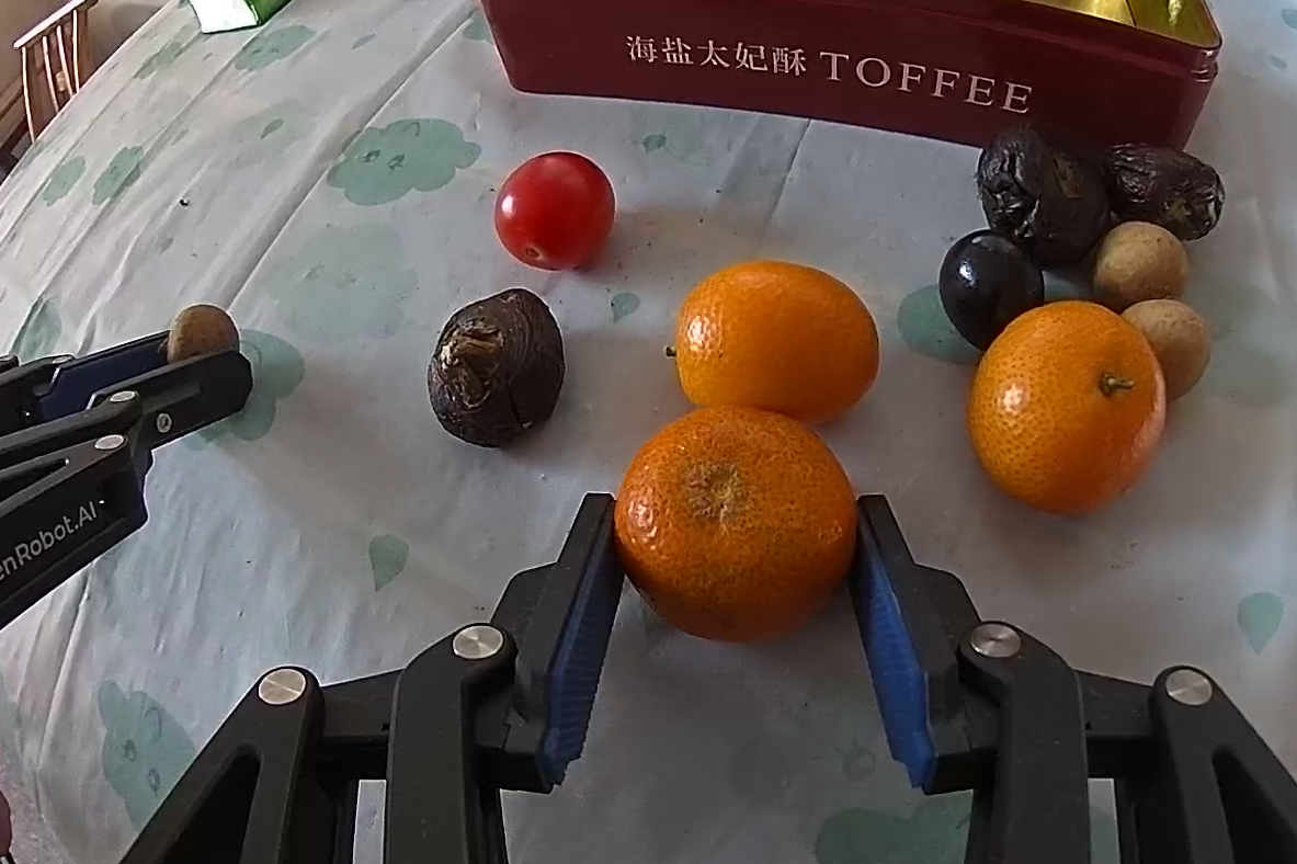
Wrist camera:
(1) Which direction, right or left, would a camera pan that heads away from the dark plum seen at (989, 276)?
[A] left
[B] right
Solution: A
(2) After a 90-degree clockwise rotation of the image, is the orange seen at (734, 509) positioned above or below the dark wrinkled fruit seen at (496, 371)?
[A] below
[B] above
Solution: A
(3) As a shutter curtain closes across the frame starting from the left, which is hidden last, the dark plum seen at (989, 276) or the red tomato seen at (557, 202)?
[A] the red tomato
[B] the dark plum
Solution: B
(4) Which way would a fan aimed from the orange seen at (734, 509) at the dark wrinkled fruit seen at (496, 371) push the air, left or right as seen by the camera?
[A] right
[B] left
Solution: B
(5) If the photo is trimmed a little at a time from the top, which of the dark plum seen at (989, 276) or the orange seen at (734, 509) gets cut off first?
[A] the orange
[B] the dark plum
Solution: B
(6) If detections are sorted by top-left-origin y in ascending order, which comes first, the dark wrinkled fruit seen at (496, 371) or the orange seen at (734, 509)?
[A] the dark wrinkled fruit
[B] the orange
Solution: A
